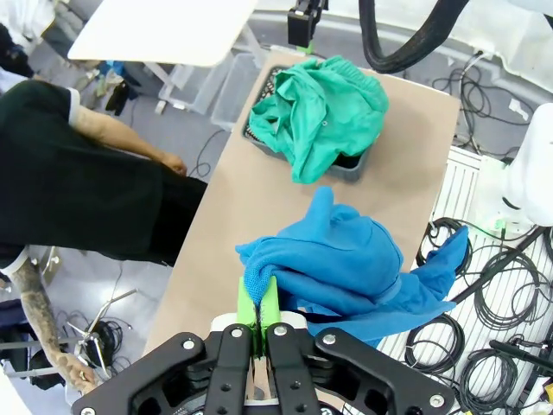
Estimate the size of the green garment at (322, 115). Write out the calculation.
True size ≈ 22.7 cm
Edges: (284, 70), (356, 155)
Apparent size = √((356 - 284)² + (155 - 70)²) = 111 px
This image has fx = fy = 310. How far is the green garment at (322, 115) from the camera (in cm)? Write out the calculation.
Depth = focal length × true size / apparent size = 310 × 22.7 / 111 = 63.4 cm
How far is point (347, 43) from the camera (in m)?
1.848
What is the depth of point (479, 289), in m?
0.732
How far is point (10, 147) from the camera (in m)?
0.479
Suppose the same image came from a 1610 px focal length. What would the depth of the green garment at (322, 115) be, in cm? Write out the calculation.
Depth = focal length × true size / apparent size = 1610 × 22.7 / 111 = 329.3 cm
